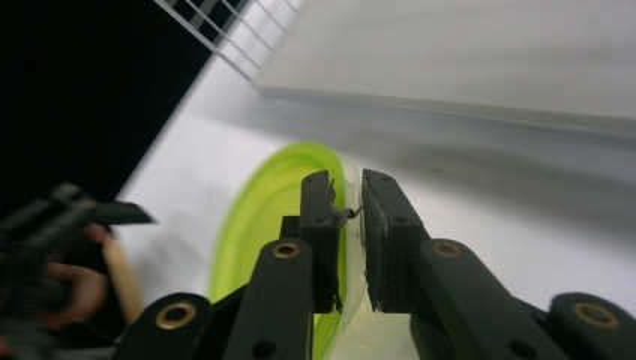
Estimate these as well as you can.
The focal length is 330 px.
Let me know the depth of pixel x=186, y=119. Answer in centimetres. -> 44.8 centimetres, roughly.
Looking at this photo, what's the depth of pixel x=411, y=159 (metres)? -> I'd estimate 0.193 metres.
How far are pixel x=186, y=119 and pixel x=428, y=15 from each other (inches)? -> The distance is about 13.6 inches.
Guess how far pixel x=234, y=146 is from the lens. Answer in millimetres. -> About 331 millimetres.
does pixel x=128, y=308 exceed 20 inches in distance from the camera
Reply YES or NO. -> NO
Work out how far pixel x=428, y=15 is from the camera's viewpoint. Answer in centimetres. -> It's roughly 21.7 centimetres from the lens.
